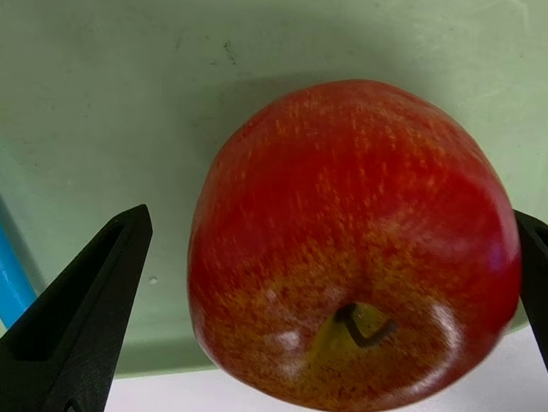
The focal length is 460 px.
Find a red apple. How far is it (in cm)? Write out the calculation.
Position in the image: (351, 248)
Edge pixels: (189, 247), (519, 247)
Span in pixels = 519 - 189 = 330 px
True span: about 6.3 cm
Depth = focal length * true span / span in pixels = 460 * 6.3 / 330 = 8.8 cm
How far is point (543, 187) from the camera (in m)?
0.152
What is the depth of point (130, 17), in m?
0.119
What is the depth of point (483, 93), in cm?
13.3
